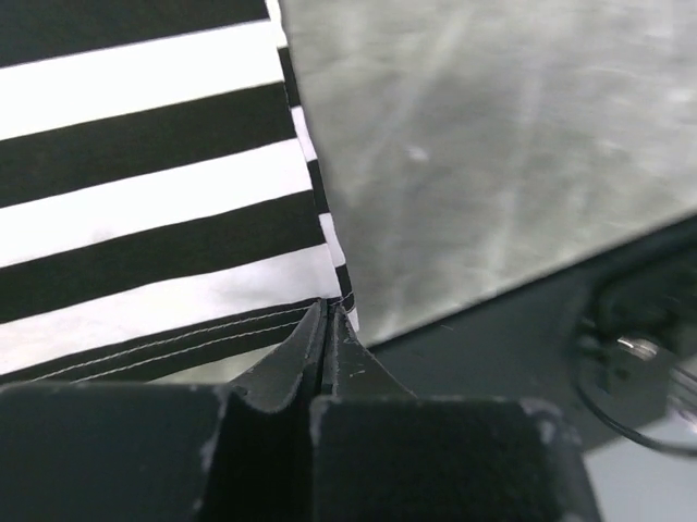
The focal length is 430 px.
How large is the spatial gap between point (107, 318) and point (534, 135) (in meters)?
0.180

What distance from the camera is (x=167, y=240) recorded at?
5.91 inches

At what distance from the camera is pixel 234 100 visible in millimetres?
140

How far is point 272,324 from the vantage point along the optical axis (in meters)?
0.171

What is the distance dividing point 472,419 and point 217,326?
0.478ft

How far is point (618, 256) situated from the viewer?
20.6 cm

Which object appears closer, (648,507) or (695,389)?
(695,389)

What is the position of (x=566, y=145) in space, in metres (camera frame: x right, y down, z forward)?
(0.093, -0.050, 0.179)

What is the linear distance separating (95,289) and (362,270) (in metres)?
0.099

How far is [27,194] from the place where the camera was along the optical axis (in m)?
0.135

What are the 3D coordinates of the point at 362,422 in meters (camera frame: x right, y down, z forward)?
(0.001, 0.012, 0.032)

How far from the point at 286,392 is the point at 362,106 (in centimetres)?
11.2

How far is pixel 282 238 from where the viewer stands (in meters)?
0.159

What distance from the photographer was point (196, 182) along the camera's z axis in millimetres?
146

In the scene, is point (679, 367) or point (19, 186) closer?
point (19, 186)

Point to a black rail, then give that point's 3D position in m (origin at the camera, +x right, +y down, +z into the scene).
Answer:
[523,326], at (0.085, 0.030, 0.205)

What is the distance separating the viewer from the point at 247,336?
0.557 ft

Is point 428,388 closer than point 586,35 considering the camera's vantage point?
No
